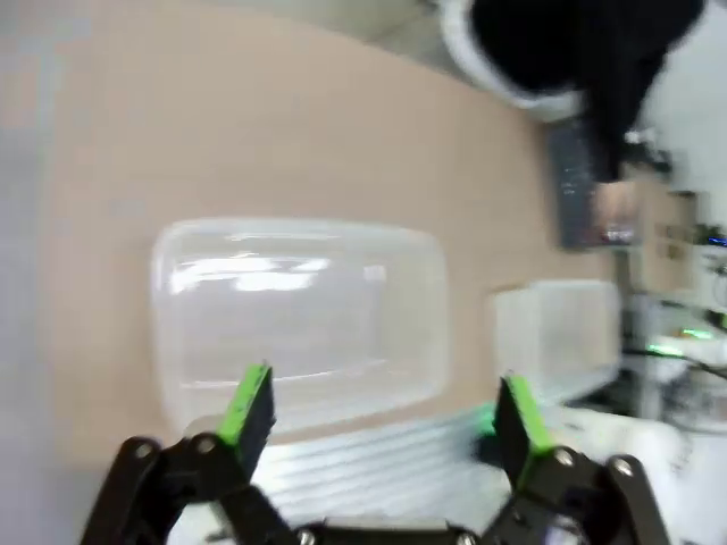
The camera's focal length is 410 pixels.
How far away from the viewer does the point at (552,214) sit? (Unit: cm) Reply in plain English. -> Estimated at 85.0 centimeters.
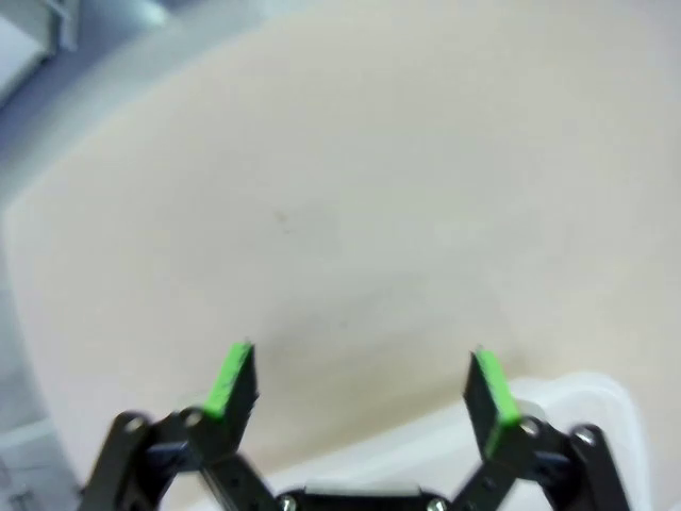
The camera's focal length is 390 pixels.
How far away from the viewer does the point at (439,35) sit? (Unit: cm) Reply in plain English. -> Estimated at 27.6 centimeters.
